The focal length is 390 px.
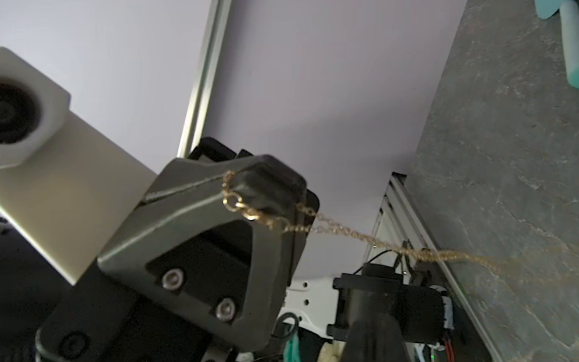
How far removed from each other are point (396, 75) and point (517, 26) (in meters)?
0.258

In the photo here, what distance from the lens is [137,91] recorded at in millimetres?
683

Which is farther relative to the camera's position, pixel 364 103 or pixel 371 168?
pixel 371 168

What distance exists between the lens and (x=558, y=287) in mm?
328

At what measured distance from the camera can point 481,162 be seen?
0.467 meters

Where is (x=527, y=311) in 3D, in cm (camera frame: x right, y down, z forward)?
(23.4, 12.0, 36.3)

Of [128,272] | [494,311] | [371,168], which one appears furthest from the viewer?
[371,168]

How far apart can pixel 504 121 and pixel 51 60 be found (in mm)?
667

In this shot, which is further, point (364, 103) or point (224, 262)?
point (364, 103)

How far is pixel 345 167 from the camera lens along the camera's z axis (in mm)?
746

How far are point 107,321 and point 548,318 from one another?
355 mm

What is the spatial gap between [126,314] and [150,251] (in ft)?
0.087

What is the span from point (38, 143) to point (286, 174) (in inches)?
3.83

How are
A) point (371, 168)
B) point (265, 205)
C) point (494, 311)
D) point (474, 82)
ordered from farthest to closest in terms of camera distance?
point (371, 168) > point (474, 82) > point (494, 311) > point (265, 205)

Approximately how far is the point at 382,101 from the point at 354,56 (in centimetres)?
9.5

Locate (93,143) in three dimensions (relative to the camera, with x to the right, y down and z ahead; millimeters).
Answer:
(-76, -16, 177)

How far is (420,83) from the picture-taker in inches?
26.59

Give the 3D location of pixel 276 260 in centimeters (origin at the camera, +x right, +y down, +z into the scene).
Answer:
(-0.2, 2.2, 12.8)

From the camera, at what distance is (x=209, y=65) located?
65.4 centimetres

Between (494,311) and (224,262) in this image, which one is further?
(494,311)

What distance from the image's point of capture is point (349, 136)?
0.719 metres

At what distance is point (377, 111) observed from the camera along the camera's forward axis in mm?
699

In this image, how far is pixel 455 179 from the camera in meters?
0.526
